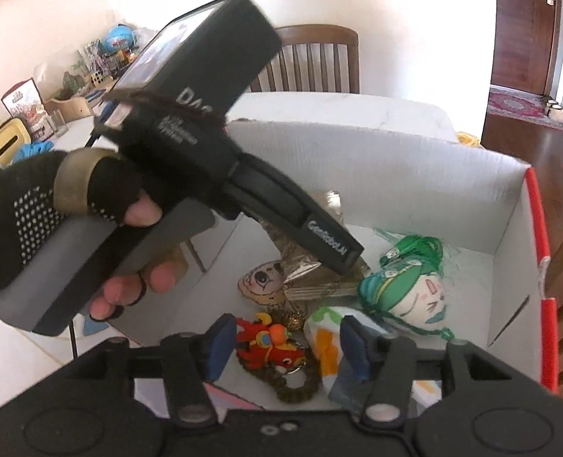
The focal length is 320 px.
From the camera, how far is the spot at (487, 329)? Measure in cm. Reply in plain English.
The image puts the spot at (487, 329) at a depth of 21.0 cm.
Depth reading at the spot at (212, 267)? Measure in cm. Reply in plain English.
The camera depth at the spot at (212, 267) is 31.0 cm.
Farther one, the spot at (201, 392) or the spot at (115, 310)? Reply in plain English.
Looking at the spot at (201, 392) and the spot at (115, 310), the one further back is the spot at (115, 310).
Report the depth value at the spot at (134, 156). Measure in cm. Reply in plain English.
The spot at (134, 156) has a depth from the camera of 11.6 cm.
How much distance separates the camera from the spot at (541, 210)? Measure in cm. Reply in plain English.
The camera depth at the spot at (541, 210) is 15.4 cm.
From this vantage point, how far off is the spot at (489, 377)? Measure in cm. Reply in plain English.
The camera's distance to the spot at (489, 377) comes out to 6.6 cm.
